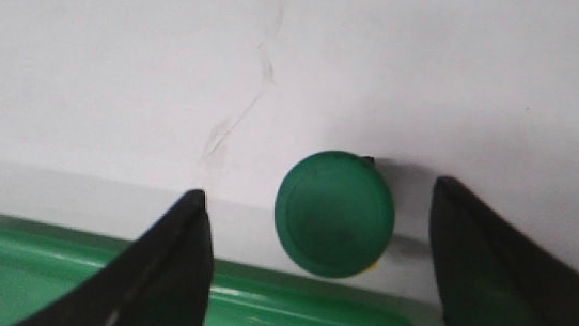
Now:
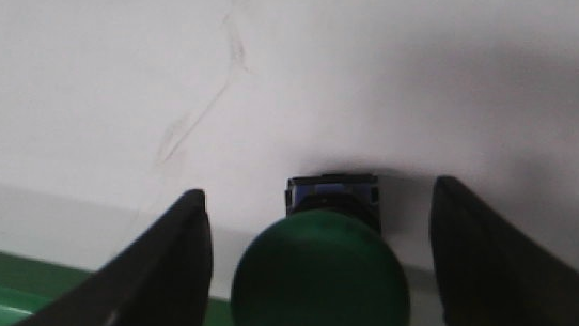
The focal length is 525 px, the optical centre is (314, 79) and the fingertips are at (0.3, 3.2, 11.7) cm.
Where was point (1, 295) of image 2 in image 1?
[76, 250]
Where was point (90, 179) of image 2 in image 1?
[149, 169]
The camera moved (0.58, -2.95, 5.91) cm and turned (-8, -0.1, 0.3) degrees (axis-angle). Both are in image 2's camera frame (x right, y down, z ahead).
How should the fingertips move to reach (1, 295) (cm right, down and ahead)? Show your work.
Match in image 1: (76, 250)
Lens distortion: small
Without the rotation = (76, 250) rotated by (8, 0.1, -0.3) degrees = (86, 173)
Parallax in y = 173 − 295 = -122 px
Pixels from centre = 173 − 79 = 94 px
Depth = (focal length × move down − pixels from centre × move ahead) / parallax = (525 × (-2.95) − 94 × 5.91) / (-122) = (-1548.75 − 555.54) / (-122) = -2104.29 / (-122) = 17.2 cm
Right of the camera ≈ -10.1 cm
Down from the camera ≈ 7.0 cm
Offset = (right, down, depth) − fingertips = (-10.1, 7.0, 17.2) − (0.3, 3.2, 11.7) = (-10.4, 3.8, 5.5) cm
Between the fingers? no
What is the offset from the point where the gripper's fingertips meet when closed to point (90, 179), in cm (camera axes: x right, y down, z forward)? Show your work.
Match in image 1: (149, 169)
Lens distortion: small
Without the rotation = (149, 169) rotated by (8, 0.1, -0.3) degrees = (153, 96)
Parallax in y = 96 − 179 = -83 px
Pixels from centre = 96 − 79 = 17 px
Depth = (focal length × move down − pixels from centre × move ahead) / parallax = (525 × (-2.95) − 17 × 5.91) / (-83) = (-1548.75 − 100.47) / (-83) = -1649.22 / (-83) = 19.9 cm
Right of the camera = (x − centre x) × depth / focal length = (90 − 314) × 19.9 / 525 = -8.5 cm
Down from the camera = (y − centre y) × depth / focal length = (179 − 79) × 19.9 / 525 = 3.8 cm
Offset = (right, down, depth) − fingertips = (-8.5, 3.8, 19.9) − (0.3, 3.2, 11.7) = (-8.8, 0.6, 8.2) cm
Between the fingers? no
